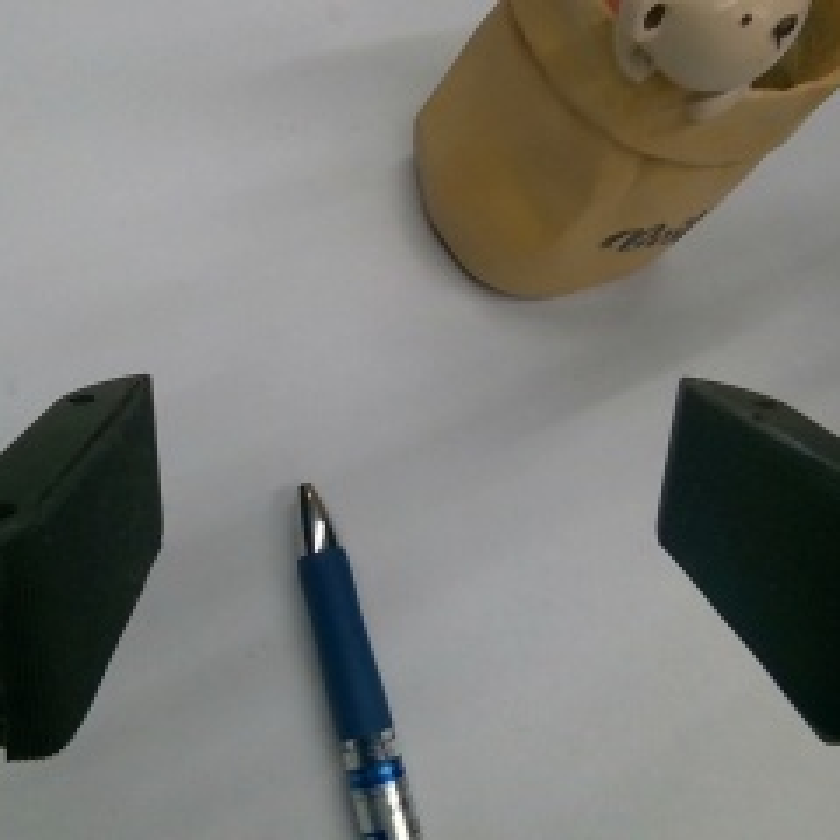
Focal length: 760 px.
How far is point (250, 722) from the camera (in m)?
0.157
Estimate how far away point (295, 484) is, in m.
0.178
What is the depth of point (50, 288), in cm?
18.0
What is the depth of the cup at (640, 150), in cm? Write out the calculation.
True size ≈ 8.7 cm
Edge pixels: (414, 150), (775, 150)
Size in pixels = 775 - 414 = 361 px
Distance = focal length * true size / size in pixels = 760 * 8.7 / 361 = 18.3 cm
